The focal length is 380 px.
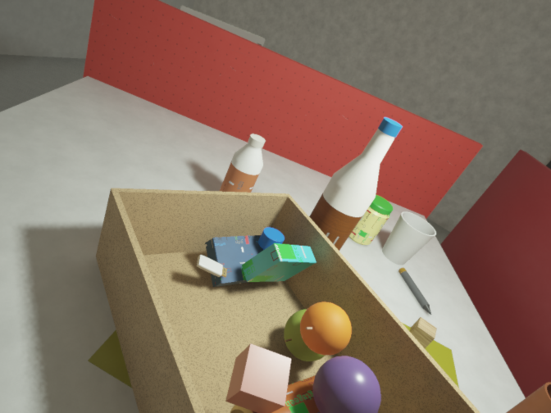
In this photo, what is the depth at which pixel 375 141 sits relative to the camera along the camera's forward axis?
0.58 metres

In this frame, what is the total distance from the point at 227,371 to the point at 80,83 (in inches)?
33.93

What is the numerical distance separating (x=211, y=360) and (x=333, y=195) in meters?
0.31

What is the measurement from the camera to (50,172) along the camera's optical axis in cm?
62.7

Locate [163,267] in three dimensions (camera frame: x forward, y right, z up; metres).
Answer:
(0.554, -0.167, -0.092)

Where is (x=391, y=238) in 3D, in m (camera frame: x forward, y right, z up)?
(0.860, 0.259, -0.071)

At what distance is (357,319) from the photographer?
53.2cm

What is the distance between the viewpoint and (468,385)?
2.080ft

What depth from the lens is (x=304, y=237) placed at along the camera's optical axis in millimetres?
613

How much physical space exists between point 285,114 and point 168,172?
410mm

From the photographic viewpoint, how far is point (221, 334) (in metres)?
0.50

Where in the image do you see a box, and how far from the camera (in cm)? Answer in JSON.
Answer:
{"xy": [278, 263], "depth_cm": 52.4}

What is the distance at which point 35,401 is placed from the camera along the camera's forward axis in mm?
350

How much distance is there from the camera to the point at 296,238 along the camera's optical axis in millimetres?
628

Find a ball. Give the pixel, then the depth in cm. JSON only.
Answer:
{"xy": [346, 387], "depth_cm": 36.0}

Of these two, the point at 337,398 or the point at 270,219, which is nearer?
the point at 337,398

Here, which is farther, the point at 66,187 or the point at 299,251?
the point at 66,187

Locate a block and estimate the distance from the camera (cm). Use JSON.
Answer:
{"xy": [423, 332], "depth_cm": 65.0}

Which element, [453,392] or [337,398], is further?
[453,392]

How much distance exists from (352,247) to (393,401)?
0.39 m
